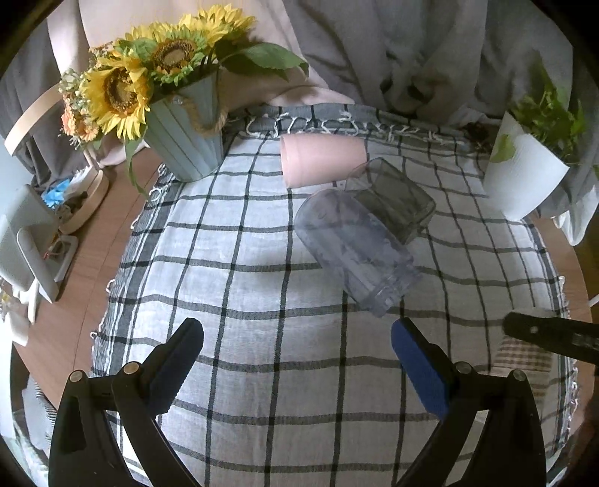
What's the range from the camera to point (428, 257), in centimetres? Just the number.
24.3

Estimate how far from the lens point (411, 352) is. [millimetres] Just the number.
82

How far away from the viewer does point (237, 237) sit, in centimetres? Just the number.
27.2

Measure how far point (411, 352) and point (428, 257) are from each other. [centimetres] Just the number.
19.8

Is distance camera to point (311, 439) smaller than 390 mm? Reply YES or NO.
YES

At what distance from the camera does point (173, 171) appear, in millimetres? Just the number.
322

